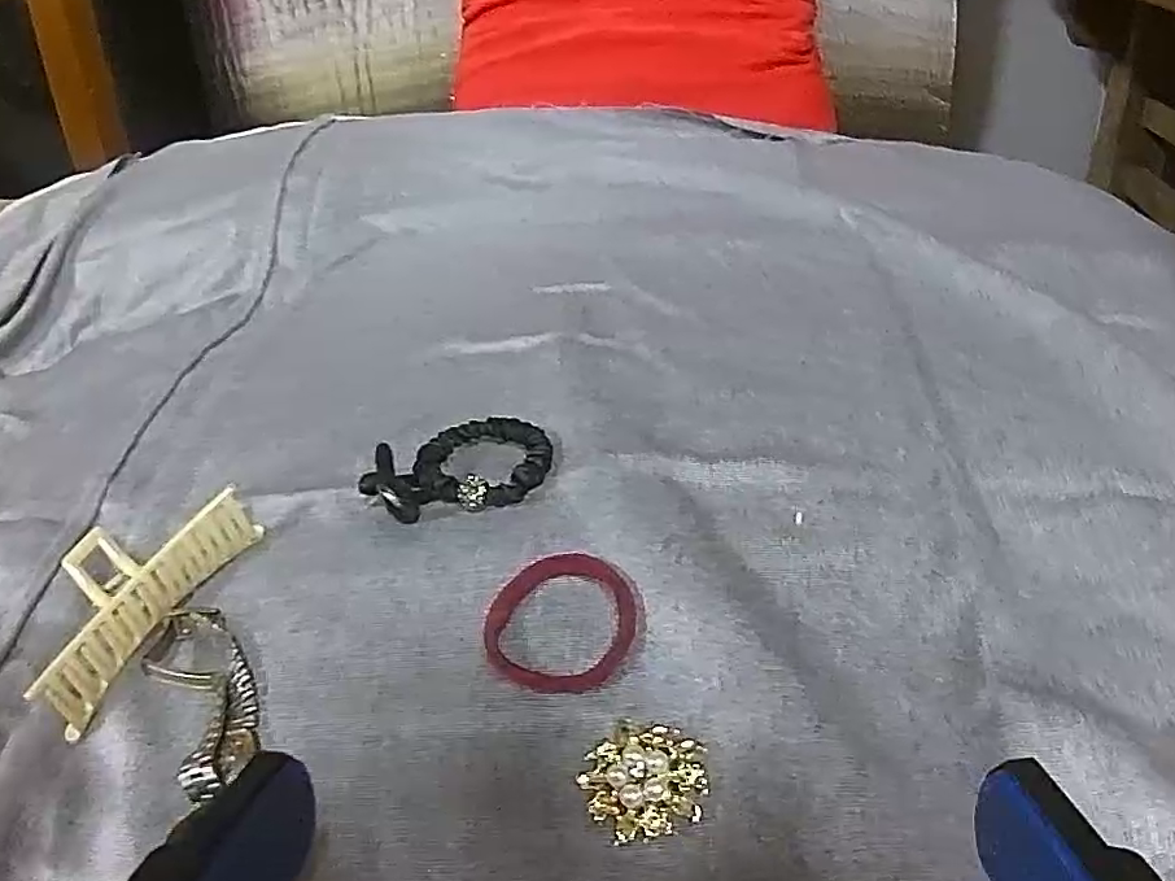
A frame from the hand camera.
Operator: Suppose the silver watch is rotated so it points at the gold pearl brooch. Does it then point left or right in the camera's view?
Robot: Right
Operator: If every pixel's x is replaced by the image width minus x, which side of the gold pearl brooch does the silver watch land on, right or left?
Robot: Right
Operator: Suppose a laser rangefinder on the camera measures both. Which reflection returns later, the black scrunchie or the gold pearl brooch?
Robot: The black scrunchie
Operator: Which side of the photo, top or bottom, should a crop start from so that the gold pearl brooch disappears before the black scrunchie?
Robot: Bottom
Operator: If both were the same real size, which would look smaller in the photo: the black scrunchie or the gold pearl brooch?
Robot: The black scrunchie
